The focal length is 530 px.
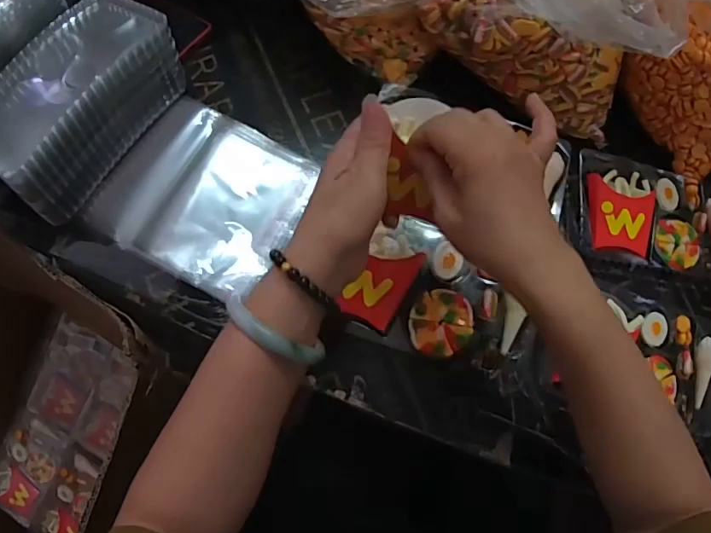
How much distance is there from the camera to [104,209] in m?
0.47

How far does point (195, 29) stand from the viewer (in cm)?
56.0

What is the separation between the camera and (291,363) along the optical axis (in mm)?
322

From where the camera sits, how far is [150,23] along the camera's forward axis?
1.398 feet

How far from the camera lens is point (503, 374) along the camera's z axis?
430 mm

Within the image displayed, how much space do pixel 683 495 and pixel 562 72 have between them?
0.37m

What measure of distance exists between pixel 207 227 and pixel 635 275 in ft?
1.35

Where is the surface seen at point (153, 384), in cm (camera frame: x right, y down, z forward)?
(-17.6, 10.1, 42.2)

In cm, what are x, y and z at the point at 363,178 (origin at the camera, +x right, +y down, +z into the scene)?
(0.5, -5.3, 31.4)

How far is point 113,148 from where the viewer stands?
0.46 m

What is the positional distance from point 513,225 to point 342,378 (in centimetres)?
21.7

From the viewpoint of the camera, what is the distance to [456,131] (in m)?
0.30

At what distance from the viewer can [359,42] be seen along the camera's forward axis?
19.46 inches

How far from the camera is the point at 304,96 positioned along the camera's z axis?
516 millimetres

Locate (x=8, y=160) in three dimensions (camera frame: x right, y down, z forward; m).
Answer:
(-0.322, -0.102, 0.401)
